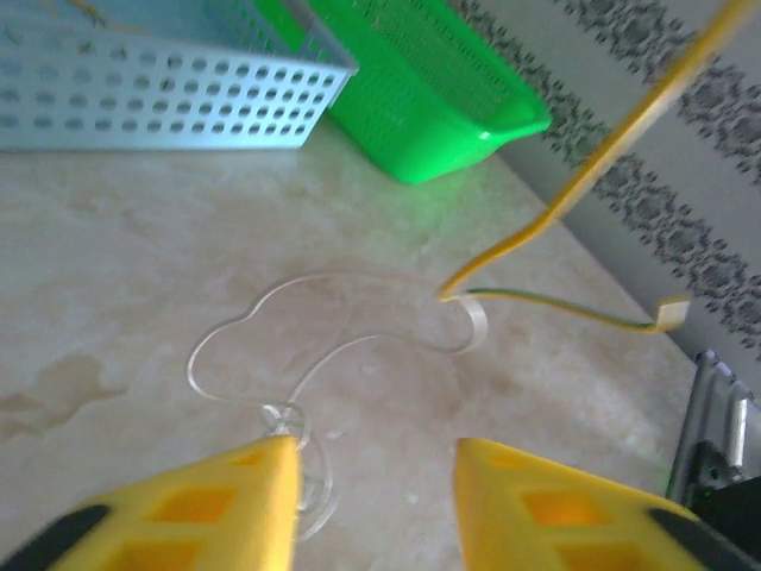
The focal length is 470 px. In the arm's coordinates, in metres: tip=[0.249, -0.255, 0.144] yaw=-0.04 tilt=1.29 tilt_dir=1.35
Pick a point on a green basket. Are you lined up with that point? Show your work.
Green basket: at (432, 101)
Spot straight below the gripper: below the picture
Gap right in the picture ~ 0.069 m
Gap up in the picture ~ 0.316 m
Picture right, in the arm's axes = (cos(yaw), sin(yaw)) = (cos(-0.04), sin(-0.04)) = (0.999, -0.040)
Picture up, in the arm's axes = (-sin(yaw), cos(yaw)) = (0.040, 0.999)
Move = gap right * picture right + gap up * picture up = 0.069 * (0.999, -0.040) + 0.316 * (0.040, 0.999) = (0.082, 0.313) m
Goal = tip + move = (0.249, -0.255) + (0.082, 0.313) = (0.331, 0.058) m
Distance to move = sqrt(0.082**2 + 0.313**2) = 0.324 m
Lined up (within 0.02 m)? 0.324 >= 0.02, so no
